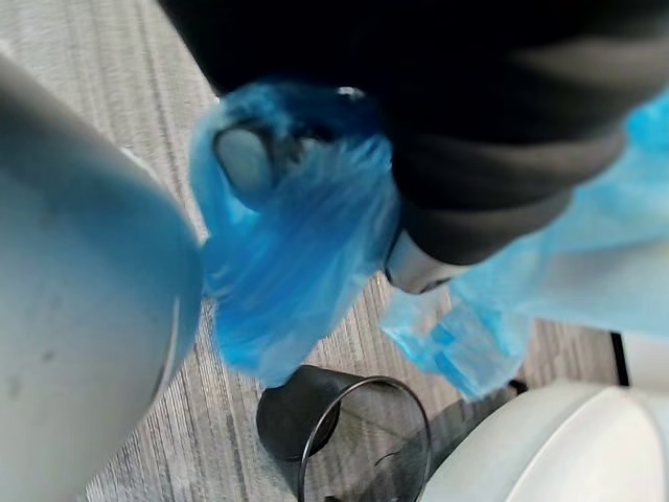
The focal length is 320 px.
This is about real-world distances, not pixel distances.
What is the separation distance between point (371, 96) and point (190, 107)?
2.060 ft

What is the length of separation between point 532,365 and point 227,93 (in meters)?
1.217

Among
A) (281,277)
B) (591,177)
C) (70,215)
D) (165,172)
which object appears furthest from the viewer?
(165,172)

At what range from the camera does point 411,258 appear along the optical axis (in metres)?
0.093

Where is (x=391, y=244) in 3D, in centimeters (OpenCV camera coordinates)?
(1.4, -0.5, 9.7)

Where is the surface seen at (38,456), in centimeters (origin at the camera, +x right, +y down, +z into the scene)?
(-12.6, 8.0, 12.6)

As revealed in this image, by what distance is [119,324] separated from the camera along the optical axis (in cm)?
15.9

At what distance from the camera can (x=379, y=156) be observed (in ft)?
0.272

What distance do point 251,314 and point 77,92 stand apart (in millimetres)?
590

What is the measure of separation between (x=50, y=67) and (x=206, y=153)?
61.0 cm

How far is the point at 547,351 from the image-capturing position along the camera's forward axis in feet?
3.573

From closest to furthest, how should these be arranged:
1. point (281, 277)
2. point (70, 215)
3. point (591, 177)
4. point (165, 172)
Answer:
point (591, 177) < point (281, 277) < point (70, 215) < point (165, 172)

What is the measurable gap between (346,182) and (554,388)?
2.745 ft

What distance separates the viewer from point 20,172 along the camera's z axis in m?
0.126

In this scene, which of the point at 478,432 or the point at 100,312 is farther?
the point at 478,432

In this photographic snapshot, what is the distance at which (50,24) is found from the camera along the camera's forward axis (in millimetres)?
468

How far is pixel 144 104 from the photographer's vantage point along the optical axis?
53.3 cm

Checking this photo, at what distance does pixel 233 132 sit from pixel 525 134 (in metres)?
0.064

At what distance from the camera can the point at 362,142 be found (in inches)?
3.21

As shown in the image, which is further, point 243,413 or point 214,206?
point 243,413

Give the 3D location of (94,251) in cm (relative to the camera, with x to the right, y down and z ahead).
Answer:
(-11.7, -0.4, 14.6)

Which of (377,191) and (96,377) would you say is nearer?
(377,191)

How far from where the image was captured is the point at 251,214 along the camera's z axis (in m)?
0.104
